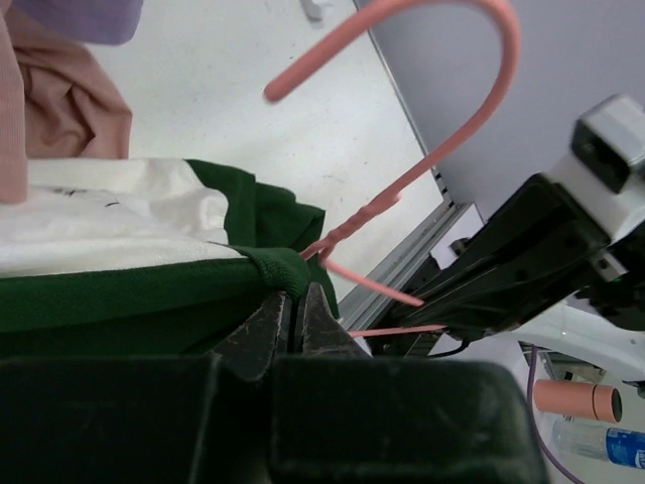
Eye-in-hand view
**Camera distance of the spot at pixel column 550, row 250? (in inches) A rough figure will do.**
9 in

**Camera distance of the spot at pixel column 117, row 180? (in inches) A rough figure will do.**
12 in

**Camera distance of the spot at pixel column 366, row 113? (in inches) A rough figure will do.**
24 in

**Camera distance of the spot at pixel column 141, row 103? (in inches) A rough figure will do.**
15 in

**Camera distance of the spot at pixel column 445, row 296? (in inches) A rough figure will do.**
10 in

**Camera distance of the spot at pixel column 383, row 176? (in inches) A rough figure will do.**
24 in

